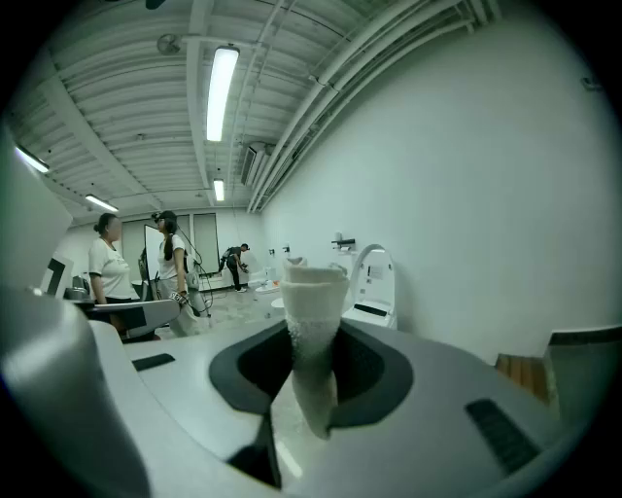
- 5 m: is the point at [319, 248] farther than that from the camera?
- No.
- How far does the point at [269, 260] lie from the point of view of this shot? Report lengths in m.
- 4.56 m.
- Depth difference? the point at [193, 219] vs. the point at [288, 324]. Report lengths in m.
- 3.93 m.
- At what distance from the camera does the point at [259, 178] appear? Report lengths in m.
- 2.95 m.
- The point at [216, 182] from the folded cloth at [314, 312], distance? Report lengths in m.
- 3.40 m.
